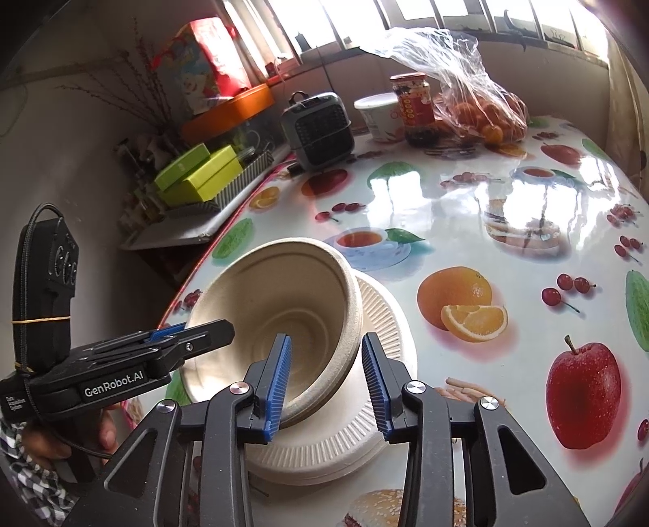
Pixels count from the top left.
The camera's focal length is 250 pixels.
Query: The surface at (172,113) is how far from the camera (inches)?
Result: 25.9
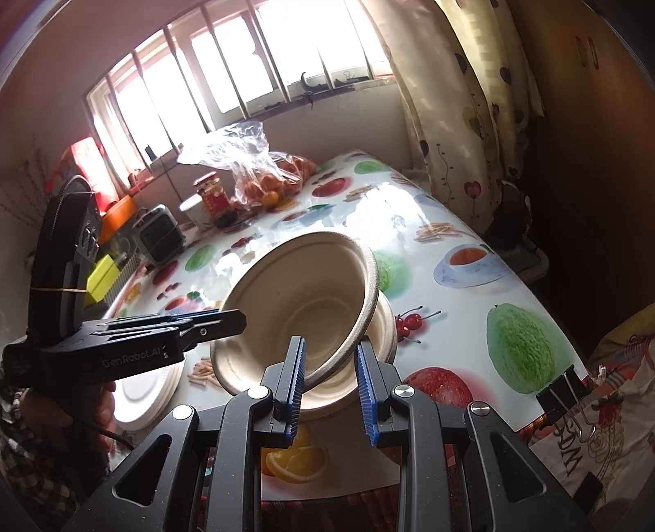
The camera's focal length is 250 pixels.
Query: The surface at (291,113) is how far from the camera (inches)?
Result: 25.6
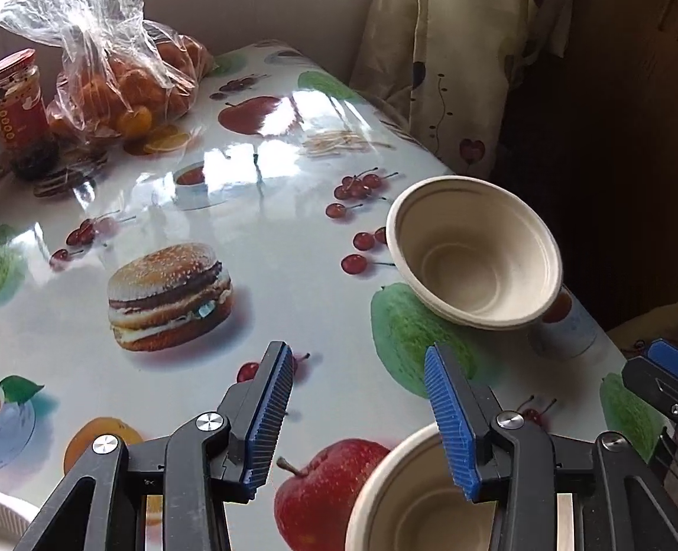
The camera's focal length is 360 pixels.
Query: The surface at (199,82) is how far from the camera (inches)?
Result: 16.0
